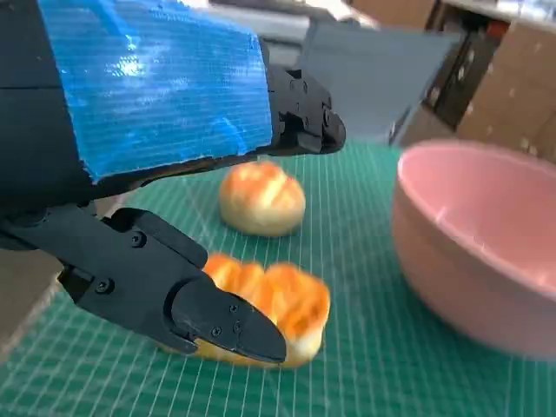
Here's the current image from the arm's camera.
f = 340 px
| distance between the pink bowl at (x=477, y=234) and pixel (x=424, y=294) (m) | 0.145 |
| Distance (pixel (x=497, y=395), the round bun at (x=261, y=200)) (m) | 0.210 |
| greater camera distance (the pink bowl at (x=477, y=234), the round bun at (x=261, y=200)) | pink bowl |
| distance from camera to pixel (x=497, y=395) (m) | 0.216 |
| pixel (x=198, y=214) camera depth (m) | 0.304 |
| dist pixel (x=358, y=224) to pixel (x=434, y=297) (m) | 0.122 |
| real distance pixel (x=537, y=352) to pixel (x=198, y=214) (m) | 0.259 |
